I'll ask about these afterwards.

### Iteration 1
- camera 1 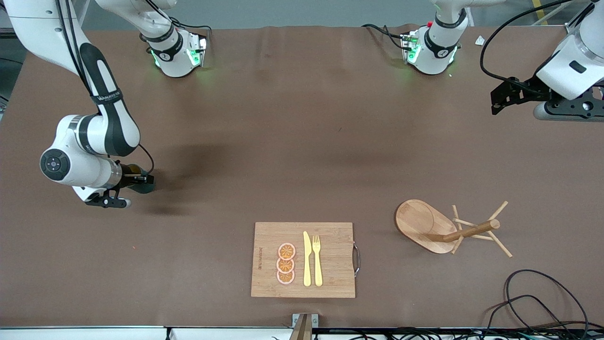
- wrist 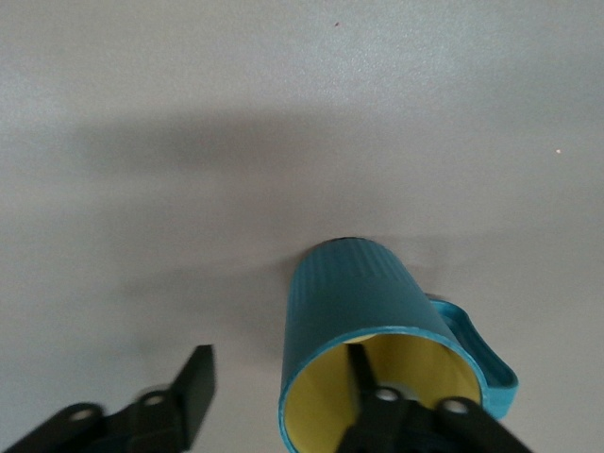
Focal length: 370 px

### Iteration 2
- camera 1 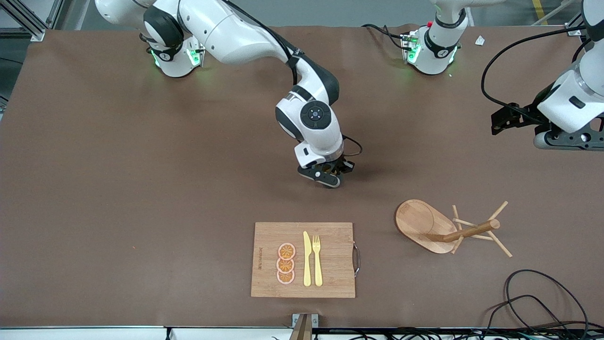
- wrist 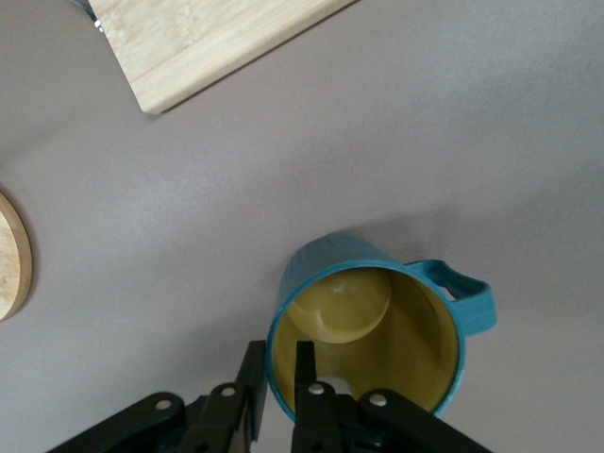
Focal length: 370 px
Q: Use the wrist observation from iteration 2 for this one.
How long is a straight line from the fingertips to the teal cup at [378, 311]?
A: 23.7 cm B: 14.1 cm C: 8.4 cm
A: C
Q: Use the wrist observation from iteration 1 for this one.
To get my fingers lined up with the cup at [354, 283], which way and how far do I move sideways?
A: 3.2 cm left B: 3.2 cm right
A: B
